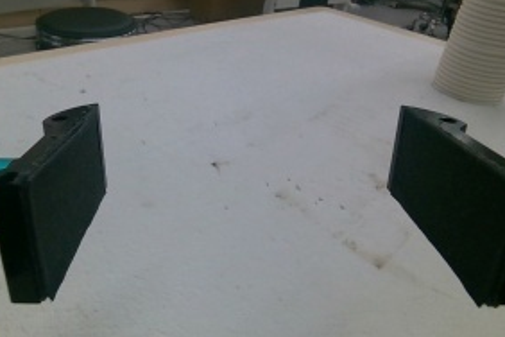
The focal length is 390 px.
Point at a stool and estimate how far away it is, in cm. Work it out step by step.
Location: (68, 27)
Edges: (37, 32), (131, 17)
Size in pixels = √((131 - 37)² + (32 - 17)²) = 95 px
Actual size ≈ 29.6 cm
Distance = focal length · actual size / size in pixels = 390 · 29.6 / 95 = 121.5 cm
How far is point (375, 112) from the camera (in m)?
0.373
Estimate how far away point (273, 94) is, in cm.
38.7
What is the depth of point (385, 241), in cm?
22.6
